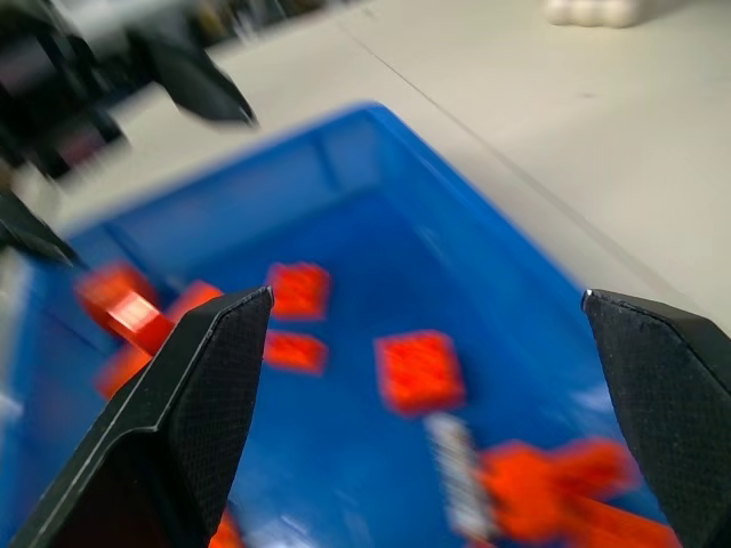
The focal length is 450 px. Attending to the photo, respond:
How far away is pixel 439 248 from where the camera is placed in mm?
274

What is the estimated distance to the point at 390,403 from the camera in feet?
0.718

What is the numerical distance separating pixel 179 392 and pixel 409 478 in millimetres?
157

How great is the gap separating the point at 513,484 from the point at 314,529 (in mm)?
85

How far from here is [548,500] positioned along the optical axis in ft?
0.543

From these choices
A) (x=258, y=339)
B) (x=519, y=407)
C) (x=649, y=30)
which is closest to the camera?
(x=258, y=339)

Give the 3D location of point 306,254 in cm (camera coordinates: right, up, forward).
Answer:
(-3.6, 1.3, 30.3)

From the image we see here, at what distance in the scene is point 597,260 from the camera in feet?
0.841

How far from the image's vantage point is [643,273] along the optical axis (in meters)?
0.245

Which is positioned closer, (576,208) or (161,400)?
(161,400)

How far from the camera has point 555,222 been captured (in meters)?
0.283

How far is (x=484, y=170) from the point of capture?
33.3cm

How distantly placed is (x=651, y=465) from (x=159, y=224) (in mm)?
294

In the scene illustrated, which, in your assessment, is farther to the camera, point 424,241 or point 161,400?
point 424,241

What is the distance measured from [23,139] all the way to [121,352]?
0.150m

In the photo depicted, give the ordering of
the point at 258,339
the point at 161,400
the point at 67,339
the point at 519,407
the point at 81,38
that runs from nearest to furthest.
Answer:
the point at 161,400
the point at 258,339
the point at 81,38
the point at 519,407
the point at 67,339

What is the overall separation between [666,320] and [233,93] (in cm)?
16.2

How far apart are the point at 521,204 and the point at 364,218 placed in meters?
0.105

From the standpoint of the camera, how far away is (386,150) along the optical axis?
0.988 ft

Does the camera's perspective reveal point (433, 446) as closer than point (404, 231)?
Yes

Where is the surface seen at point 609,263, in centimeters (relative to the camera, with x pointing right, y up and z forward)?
(14.0, 0.6, 25.3)

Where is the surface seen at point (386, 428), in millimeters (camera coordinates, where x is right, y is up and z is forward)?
(12, -73, 211)

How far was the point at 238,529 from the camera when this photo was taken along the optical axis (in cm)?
19.7
